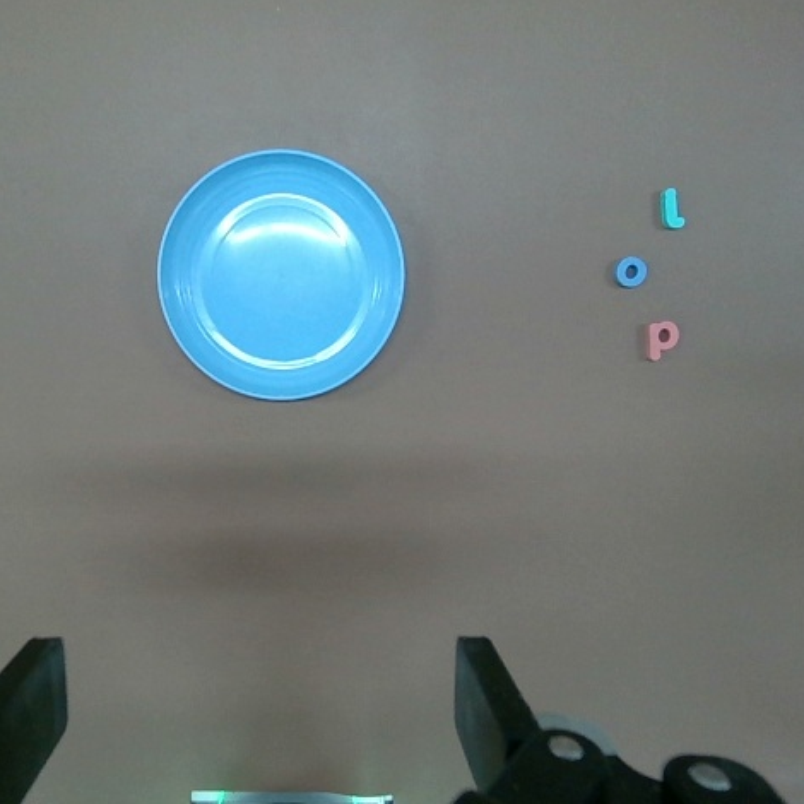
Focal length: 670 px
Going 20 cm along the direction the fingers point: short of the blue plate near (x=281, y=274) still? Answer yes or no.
Yes.
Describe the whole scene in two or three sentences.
A round blue plate sits on a plain grey-brown surface, with three small colourful letter shapes to its right. The dark fingers of a gripper reach in from the bottom of the view, and a thin, shiny strip shows at the bottom edge between them.
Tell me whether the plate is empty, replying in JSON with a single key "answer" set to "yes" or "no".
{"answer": "yes"}
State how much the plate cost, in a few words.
Can't tell from the photo.
